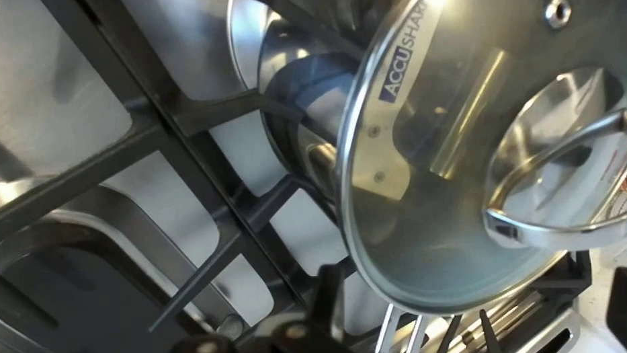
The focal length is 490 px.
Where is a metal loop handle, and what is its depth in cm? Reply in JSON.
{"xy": [582, 237], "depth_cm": 16.8}
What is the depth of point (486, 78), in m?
0.157
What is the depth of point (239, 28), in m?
0.286
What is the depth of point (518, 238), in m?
0.180
